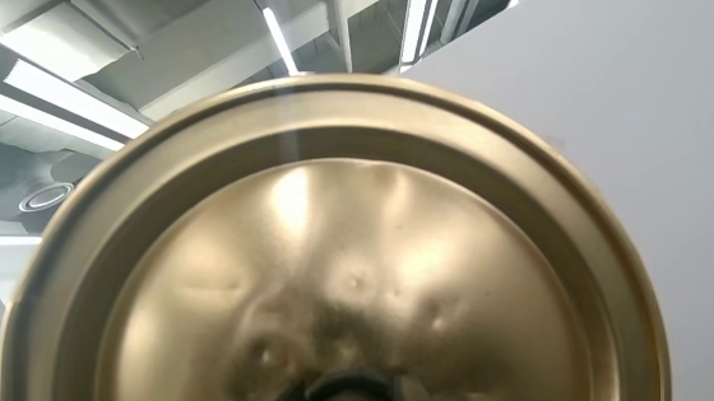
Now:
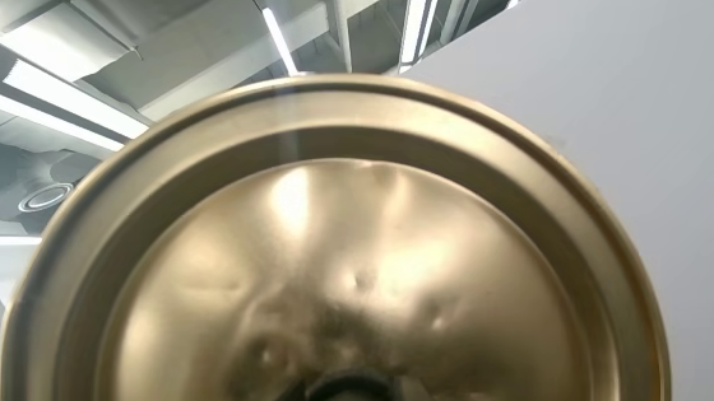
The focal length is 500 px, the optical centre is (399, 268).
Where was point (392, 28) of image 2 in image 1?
[392, 28]
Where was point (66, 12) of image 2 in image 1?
[67, 11]
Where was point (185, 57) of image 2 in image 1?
[186, 57]
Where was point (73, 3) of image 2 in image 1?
[73, 2]
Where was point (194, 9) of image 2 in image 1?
[194, 9]
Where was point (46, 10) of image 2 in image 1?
[47, 10]
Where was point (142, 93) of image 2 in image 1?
[142, 93]
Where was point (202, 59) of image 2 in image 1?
[202, 59]
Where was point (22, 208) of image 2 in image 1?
[22, 207]
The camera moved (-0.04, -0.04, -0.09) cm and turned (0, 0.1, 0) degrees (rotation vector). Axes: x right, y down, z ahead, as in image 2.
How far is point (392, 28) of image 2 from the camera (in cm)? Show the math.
Match in image 1: (392, 28)
Lens distortion: small
Corrected for the turn = (392, 28) rotated by (0, -0.1, 0) degrees = (391, 28)
Parallax in x = 391 − 392 = -1 px, too small to triangulate
Depth ≈ 310.5 cm
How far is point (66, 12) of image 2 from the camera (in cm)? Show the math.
Match in image 1: (67, 11)
Lens distortion: small
Corrected for the turn = (67, 11) rotated by (0, -0.1, 0) degrees = (66, 11)
Parallax in y = 11 − 12 = -1 px, too small to triangulate
Depth ≈ 205.0 cm
